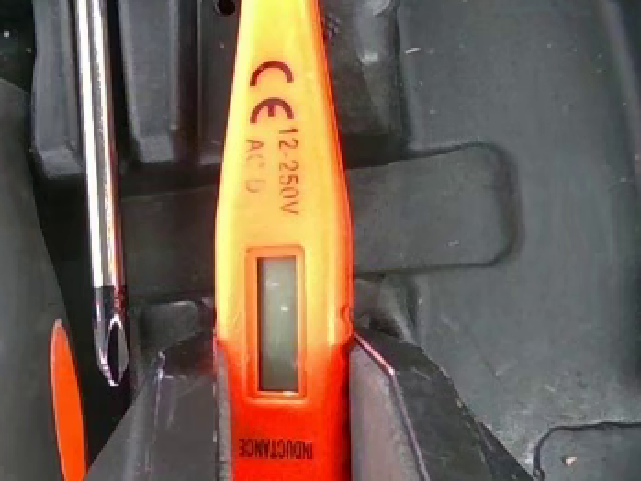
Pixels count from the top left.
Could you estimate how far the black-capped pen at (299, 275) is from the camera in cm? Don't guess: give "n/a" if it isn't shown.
n/a
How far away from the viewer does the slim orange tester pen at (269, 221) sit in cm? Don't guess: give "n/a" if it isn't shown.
The slim orange tester pen at (269, 221) sits about 9.3cm away.
